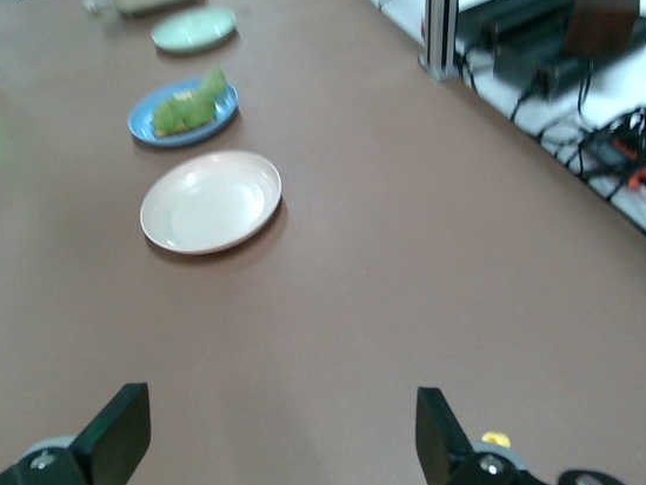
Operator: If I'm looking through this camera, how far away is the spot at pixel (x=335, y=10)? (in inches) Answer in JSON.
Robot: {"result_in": 42.0}
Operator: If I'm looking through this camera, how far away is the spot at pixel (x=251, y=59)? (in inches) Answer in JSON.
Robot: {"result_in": 37.4}
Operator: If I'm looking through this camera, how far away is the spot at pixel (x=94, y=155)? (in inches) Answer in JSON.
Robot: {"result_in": 30.6}
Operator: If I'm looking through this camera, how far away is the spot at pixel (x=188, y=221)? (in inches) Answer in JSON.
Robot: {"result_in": 24.4}
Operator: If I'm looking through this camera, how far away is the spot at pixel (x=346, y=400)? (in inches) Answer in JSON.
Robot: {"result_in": 16.9}
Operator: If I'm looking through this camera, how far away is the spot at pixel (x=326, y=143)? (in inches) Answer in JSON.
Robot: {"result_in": 28.0}
